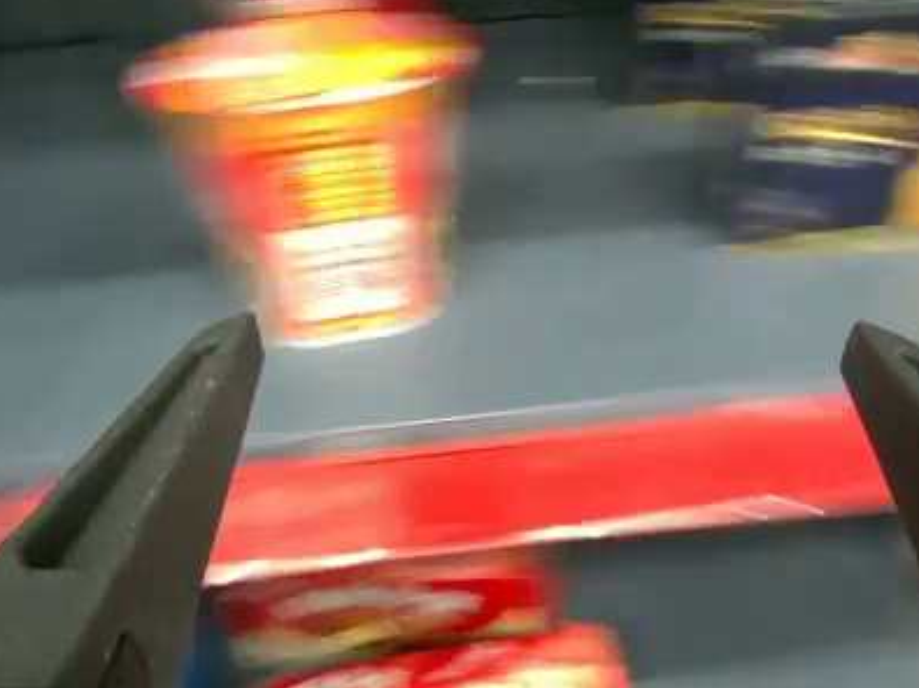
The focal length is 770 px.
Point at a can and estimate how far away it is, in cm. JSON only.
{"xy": [303, 105], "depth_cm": 25.1}
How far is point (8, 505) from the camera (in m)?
0.268
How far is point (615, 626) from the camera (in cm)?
66.2
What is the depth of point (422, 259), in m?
0.322
